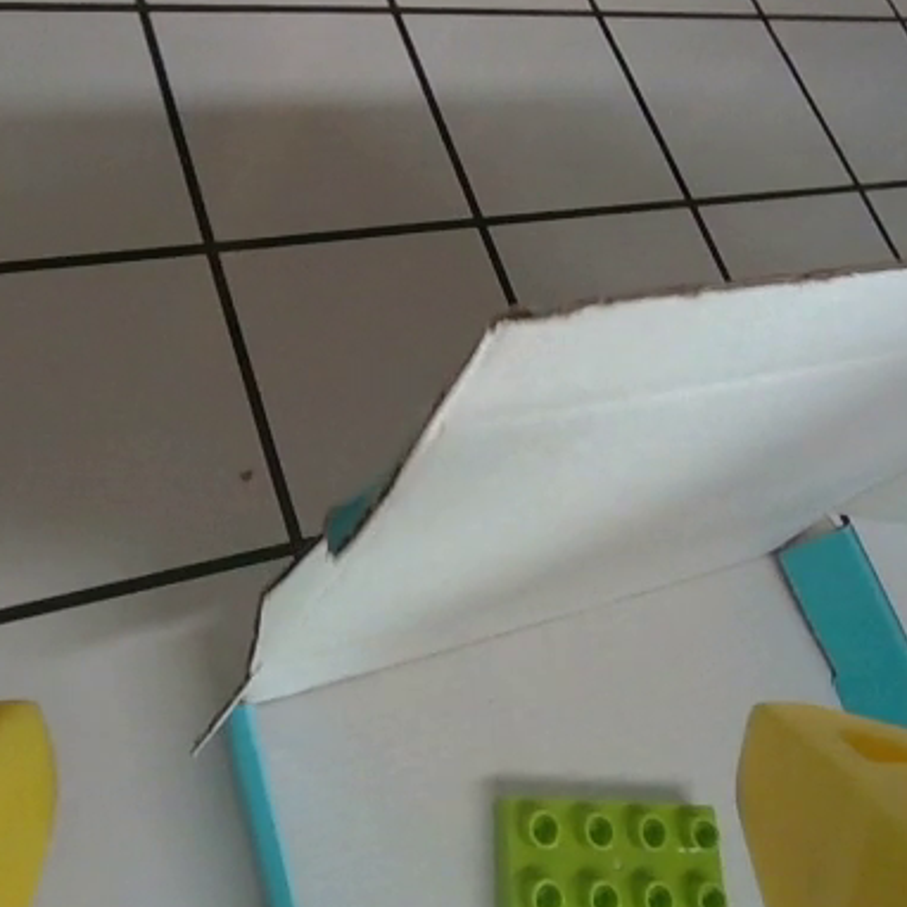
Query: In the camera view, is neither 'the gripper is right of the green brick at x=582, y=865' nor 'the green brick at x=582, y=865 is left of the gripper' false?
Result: no
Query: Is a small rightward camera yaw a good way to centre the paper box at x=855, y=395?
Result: yes
